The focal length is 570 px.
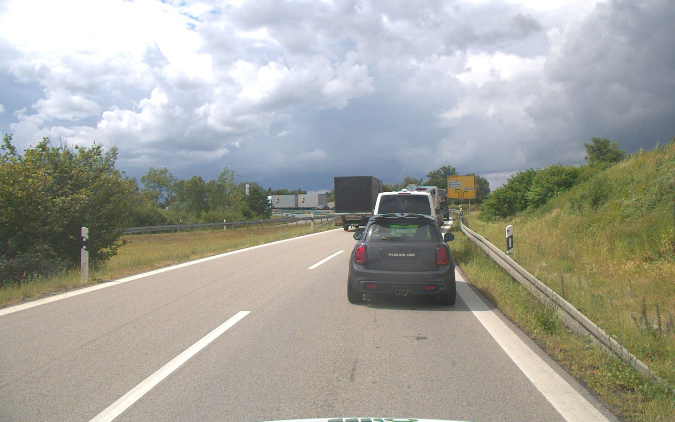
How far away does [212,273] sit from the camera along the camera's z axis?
13.5 m

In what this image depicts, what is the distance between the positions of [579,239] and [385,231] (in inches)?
607

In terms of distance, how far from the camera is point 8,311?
8559mm

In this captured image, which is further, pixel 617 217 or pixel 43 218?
pixel 617 217

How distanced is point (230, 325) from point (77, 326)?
2.03 metres

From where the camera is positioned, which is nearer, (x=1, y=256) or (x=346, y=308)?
(x=346, y=308)

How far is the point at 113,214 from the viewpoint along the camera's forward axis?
2109 centimetres

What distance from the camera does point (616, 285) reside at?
1053 cm

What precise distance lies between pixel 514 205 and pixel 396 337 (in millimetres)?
56878

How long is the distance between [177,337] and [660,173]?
22356 mm

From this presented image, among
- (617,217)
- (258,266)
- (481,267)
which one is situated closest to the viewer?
(481,267)

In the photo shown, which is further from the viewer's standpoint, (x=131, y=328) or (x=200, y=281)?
(x=200, y=281)

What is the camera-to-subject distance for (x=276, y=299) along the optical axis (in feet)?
31.2

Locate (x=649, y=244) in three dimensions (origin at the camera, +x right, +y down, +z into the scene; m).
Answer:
(8.82, 1.00, 16.32)

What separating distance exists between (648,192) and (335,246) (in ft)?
40.1

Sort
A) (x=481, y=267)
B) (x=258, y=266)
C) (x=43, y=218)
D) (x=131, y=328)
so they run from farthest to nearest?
1. (x=43, y=218)
2. (x=258, y=266)
3. (x=481, y=267)
4. (x=131, y=328)

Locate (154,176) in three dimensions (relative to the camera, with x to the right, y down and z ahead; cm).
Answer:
(-2523, -396, 7585)

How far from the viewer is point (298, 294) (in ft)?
32.9

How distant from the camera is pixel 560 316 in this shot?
7.48 metres

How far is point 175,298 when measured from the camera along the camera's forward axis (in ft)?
31.9

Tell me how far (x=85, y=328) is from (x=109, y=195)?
14730 millimetres

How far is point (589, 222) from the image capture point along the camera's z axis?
23.8 metres

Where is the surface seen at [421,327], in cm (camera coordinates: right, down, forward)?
(100, 147, 727)
